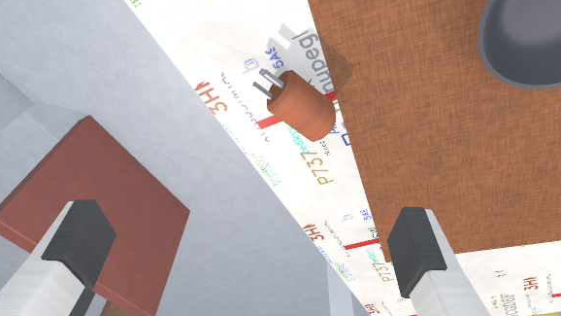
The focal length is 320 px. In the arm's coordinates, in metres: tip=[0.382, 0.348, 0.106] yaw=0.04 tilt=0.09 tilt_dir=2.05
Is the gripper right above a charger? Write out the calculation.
Charger: at (298, 104)
Going straight down, the gripper lands at: (274, 50)
Gap right in the picture ≈ 0.019 m
Gap up in the picture ≈ -0.023 m
Picture right, in the arm's axes = (cos(yaw), sin(yaw)) = (cos(0.04), sin(0.04)) = (0.999, 0.040)
Picture up, in the arm's axes = (-sin(yaw), cos(yaw)) = (-0.040, 0.999)
Move = gap right × picture right + gap up × picture up = 0.019 × (0.999, 0.040) + (-0.023) × (-0.040, 0.999) = (0.020, -0.022) m
Goal = tip + move = (0.382, 0.348) + (0.020, -0.022) = (0.402, 0.326) m
Length of the move = √(0.020² + (-0.022)²) = 0.030 m
Lined up (within 0.02 m)? 0.030 ≥ 0.02, so no
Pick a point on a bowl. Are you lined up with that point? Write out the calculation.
Bowl: at (539, 14)
Going straight down, the gripper lands at: (274, 50)
Gap right in the picture ≈ 0.167 m
Gap up in the picture ≈ 0.031 m
Picture right, in the arm's axes = (cos(yaw), sin(yaw)) = (cos(0.04), sin(0.04)) = (0.999, 0.040)
Picture up, in the arm's axes = (-sin(yaw), cos(yaw)) = (-0.040, 0.999)
Move = gap right × picture right + gap up × picture up = 0.167 × (0.999, 0.040) + 0.031 × (-0.040, 0.999) = (0.166, 0.038) m
Goal = tip + move = (0.382, 0.348) + (0.166, 0.038) = (0.548, 0.386) m
Length of the move = √(0.166² + 0.038²) = 0.170 m
Lined up (within 0.02 m)? 0.170 ≥ 0.02, so no
